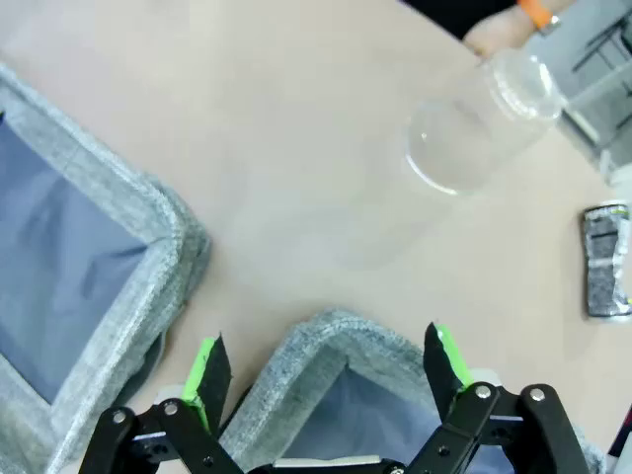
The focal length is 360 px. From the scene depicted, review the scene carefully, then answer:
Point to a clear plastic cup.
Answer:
(473, 127)

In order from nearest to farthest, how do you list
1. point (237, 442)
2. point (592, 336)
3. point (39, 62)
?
point (237, 442) < point (39, 62) < point (592, 336)

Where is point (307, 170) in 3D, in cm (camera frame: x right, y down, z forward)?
(-0.4, -5.5, 26.1)

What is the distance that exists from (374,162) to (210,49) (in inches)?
6.58

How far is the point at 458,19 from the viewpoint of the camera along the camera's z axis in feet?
1.237

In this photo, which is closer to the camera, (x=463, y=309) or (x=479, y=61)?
(x=463, y=309)

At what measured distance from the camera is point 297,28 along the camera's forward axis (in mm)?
278

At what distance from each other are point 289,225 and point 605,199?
0.344 metres

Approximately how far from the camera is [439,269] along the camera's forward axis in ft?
0.868

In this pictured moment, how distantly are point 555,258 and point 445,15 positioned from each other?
328 mm

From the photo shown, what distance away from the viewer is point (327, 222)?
0.258m

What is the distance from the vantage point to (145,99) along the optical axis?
25.3 centimetres

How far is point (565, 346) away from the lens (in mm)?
272

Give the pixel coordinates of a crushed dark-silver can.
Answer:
(604, 261)

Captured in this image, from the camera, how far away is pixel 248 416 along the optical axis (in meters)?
0.185

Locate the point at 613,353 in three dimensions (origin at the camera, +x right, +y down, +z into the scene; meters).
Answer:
(0.326, 0.117, 0.280)

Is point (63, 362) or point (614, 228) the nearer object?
point (63, 362)

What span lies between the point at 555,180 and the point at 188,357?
357 mm

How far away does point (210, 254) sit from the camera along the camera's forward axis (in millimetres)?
243
